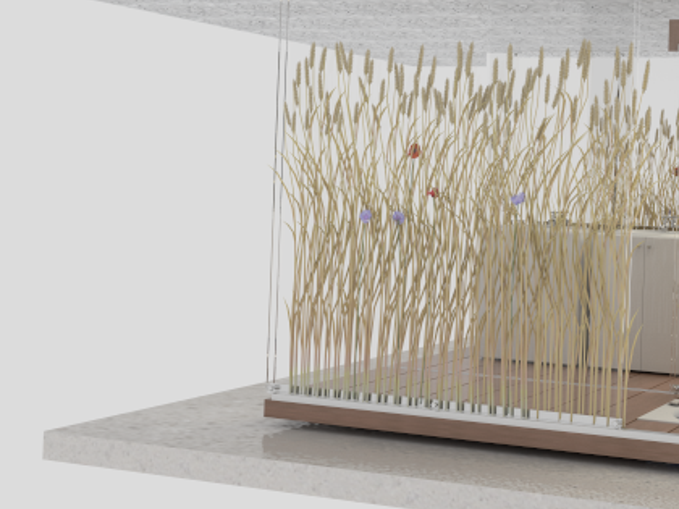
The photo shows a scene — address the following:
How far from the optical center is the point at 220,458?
6461 millimetres

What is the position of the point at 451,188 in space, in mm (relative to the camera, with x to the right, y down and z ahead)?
(521, -307, 6632)

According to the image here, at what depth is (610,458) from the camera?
6534 millimetres

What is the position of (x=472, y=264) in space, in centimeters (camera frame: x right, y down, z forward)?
(62, 5, 660)

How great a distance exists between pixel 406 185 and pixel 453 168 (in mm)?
252

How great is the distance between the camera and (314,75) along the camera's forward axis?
6953 mm

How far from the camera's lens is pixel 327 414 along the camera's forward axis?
7.00m

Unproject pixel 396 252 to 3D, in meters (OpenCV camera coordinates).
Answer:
(0.27, -0.01, 6.78)

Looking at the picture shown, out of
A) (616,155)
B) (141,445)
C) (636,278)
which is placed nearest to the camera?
(616,155)

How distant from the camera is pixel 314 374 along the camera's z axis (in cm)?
700

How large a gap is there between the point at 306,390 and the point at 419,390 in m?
0.60

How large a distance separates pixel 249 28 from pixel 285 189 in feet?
33.8

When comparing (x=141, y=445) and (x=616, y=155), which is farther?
(x=141, y=445)

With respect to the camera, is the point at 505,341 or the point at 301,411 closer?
the point at 505,341

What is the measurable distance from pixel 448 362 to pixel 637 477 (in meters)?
1.05

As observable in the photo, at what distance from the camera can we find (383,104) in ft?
22.3

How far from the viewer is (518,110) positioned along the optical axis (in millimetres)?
6463

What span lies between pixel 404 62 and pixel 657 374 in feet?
8.75

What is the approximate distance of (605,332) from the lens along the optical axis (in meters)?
6.31

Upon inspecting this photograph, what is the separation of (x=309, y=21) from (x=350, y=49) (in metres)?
0.26

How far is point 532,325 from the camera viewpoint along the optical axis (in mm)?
6468

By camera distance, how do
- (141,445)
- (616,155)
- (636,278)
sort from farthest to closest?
(636,278) > (141,445) > (616,155)
